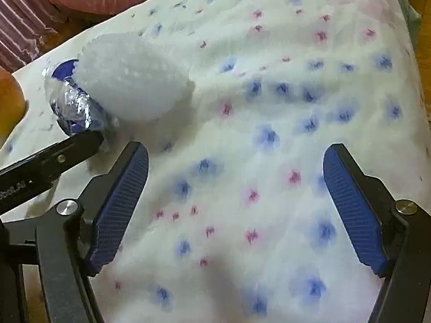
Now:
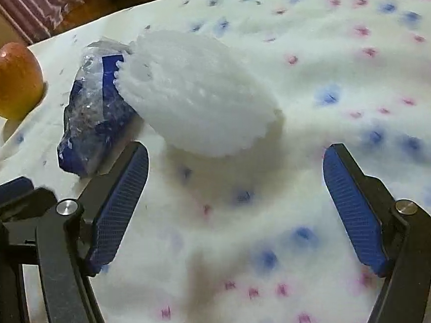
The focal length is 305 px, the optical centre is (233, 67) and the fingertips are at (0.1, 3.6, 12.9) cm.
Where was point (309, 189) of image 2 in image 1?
[210, 132]
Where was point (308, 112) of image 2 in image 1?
[211, 79]
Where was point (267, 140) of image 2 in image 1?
[181, 103]
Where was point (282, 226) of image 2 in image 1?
[191, 160]
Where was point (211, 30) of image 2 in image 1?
[149, 34]
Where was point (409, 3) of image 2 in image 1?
out of view
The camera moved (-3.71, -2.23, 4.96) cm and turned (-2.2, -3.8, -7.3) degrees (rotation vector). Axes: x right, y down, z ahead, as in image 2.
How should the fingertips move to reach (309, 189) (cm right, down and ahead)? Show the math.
In image 1: (210, 132)
Lens distortion: too large to triangulate
Depth ~ 11.6 cm
Right of the camera ~ 3.2 cm
Down from the camera ~ 5.0 cm
Offset = (right, down, depth) - fingertips = (3.2, 5.0, 11.6) - (0.1, 3.6, 12.9) = (3.1, 1.4, -1.3) cm
Between the fingers? maybe
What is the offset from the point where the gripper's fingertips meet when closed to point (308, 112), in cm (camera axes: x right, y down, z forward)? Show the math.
In image 1: (211, 79)
Lens distortion: small
Without the rotation = (211, 79) rotated by (2.2, 3.8, 7.3) degrees = (231, 66)
Parallax in x = 231 - 308 = -77 px
Pixels from centre = 231 - 233 = -2 px
Depth = (focal length * move right - pixels from centre * move ahead) / parallax = (305 * (-3.71) - (-2) * 4.96) / (-77) = (-1131.55 - (-9.92)) / (-77) = -1121.63 / (-77) = 14.6 cm
Right of the camera = (x - centre x) * depth / focal length = (308 - 233) * 14.6 / 305 = 3.6 cm
Down from the camera = (y - centre y) * depth / focal length = (112 - 67) * 14.6 / 305 = 2.2 cm
Offset = (right, down, depth) - fingertips = (3.6, 2.2, 14.6) - (0.1, 3.6, 12.9) = (3.5, -1.4, 1.7) cm
Between the fingers? no
